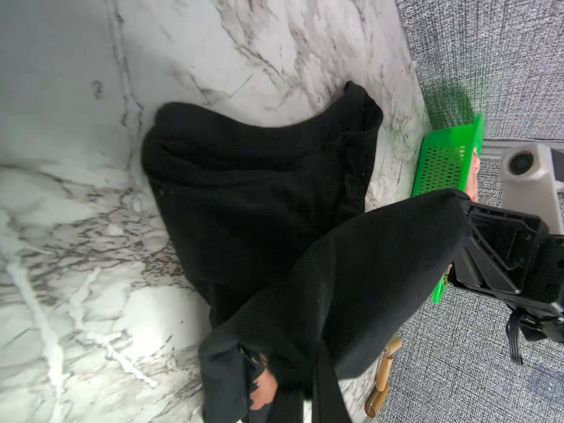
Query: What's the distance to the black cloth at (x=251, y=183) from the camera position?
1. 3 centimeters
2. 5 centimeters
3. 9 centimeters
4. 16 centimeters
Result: 4
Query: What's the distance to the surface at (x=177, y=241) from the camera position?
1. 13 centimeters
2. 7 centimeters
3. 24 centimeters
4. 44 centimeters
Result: 1
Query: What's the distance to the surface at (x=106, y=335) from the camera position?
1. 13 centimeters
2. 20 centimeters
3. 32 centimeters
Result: 1
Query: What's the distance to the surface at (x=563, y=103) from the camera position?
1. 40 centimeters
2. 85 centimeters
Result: 1
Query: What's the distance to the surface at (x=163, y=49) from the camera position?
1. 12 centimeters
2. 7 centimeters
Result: 1
